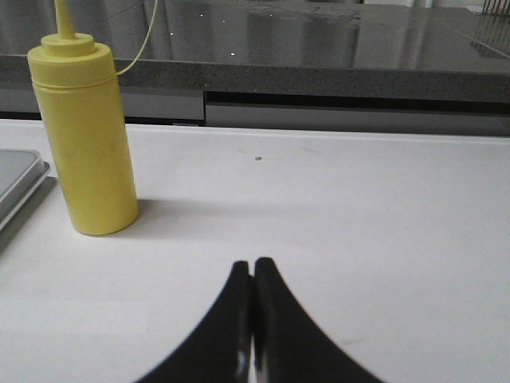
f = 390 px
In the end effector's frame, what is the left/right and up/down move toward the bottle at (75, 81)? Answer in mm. Left: 134 mm / up: 38 mm
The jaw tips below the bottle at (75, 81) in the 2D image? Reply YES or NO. YES
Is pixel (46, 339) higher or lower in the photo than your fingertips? Lower
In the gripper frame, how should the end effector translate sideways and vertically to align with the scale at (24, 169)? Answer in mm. Left: 234 mm / down: 57 mm
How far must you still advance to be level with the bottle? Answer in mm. 197 mm
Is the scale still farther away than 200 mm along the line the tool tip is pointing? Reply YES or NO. YES
